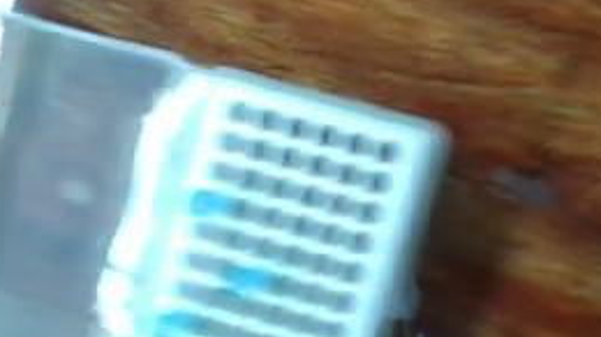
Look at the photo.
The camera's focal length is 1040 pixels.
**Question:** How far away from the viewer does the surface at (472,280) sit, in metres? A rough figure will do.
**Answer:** About 0.40 metres.

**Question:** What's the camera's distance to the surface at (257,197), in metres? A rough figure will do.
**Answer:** Estimated at 0.36 metres.

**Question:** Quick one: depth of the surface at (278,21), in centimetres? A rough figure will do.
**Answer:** That's 41 centimetres.

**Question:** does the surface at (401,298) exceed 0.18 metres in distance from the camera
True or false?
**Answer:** True

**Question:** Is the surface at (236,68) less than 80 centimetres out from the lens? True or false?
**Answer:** True

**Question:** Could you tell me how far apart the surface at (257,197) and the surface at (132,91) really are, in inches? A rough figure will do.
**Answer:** My estimate is 4 inches.

